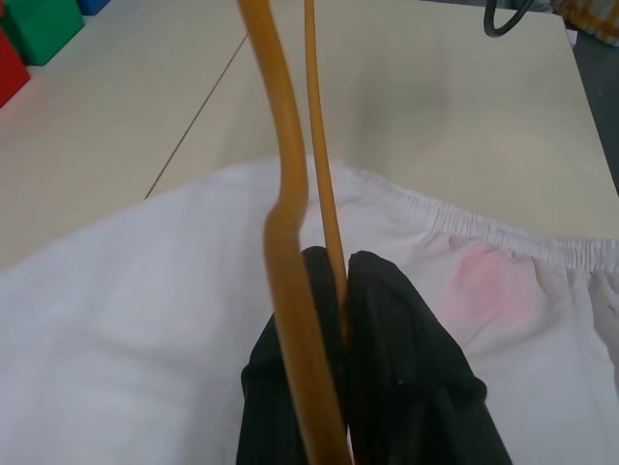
| the point at (237, 344) depth | 0.221 m. |
| range the point at (596, 414) to the point at (147, 332) | 0.254 m. |
| the point at (325, 256)/the point at (449, 235) closer to camera | The point at (325, 256). |
| greater camera distance (the point at (596, 414), the point at (440, 200)) | The point at (440, 200). |
| range to the point at (398, 150) | 0.329 m. |
| est. distance the point at (325, 256) to the point at (237, 344) | 0.157 m. |
